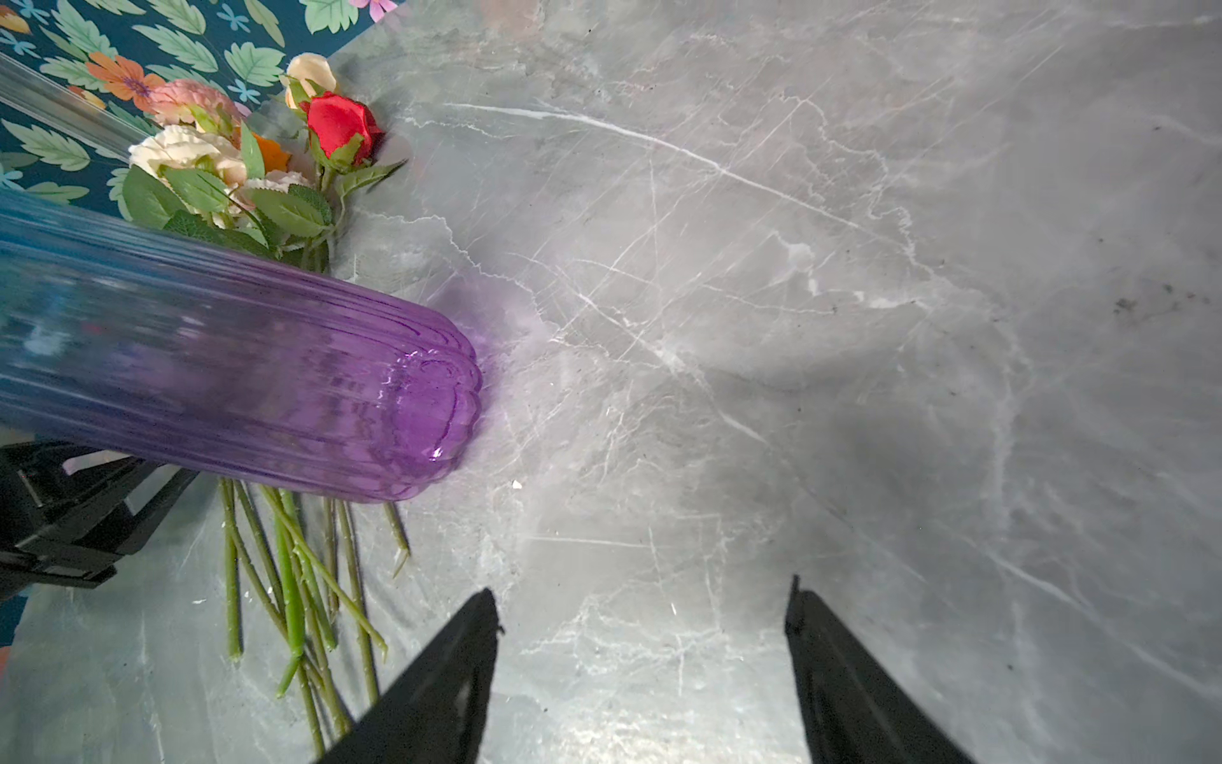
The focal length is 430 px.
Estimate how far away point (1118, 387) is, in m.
0.14
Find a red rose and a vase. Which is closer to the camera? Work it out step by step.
Red rose: pixel (337, 118), depth ≈ 35.5 cm
Vase: pixel (180, 351), depth ≈ 14.6 cm
Depths: 14.6 < 35.5
Answer: vase
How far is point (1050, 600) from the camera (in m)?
0.13
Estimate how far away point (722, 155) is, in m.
0.23
